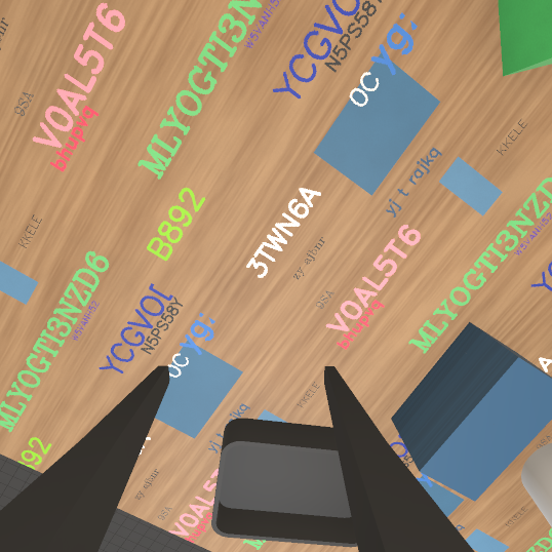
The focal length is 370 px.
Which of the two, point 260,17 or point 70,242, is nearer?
point 260,17

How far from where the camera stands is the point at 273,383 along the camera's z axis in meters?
0.267

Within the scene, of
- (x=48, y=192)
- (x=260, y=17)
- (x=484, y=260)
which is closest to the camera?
(x=260, y=17)

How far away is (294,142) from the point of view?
0.223m

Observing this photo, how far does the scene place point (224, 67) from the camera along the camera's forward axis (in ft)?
0.689

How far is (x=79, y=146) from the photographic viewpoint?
218 millimetres

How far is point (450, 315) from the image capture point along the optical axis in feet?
0.850

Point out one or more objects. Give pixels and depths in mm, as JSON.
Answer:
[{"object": "tray", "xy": [281, 484], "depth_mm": 289}, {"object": "block", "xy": [475, 412], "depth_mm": 221}]

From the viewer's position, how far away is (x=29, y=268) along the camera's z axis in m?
0.236

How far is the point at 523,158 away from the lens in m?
0.232

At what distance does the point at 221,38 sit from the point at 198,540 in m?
0.362

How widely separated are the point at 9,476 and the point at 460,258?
1.267 m

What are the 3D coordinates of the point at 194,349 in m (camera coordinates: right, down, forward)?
(-0.056, 0.051, 0.257)

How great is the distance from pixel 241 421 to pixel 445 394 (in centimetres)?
14.1

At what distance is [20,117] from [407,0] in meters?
0.229

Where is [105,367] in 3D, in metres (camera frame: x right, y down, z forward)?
(-0.118, 0.064, 0.258)

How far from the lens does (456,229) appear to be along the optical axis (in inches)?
9.54

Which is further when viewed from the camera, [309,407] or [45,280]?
[309,407]
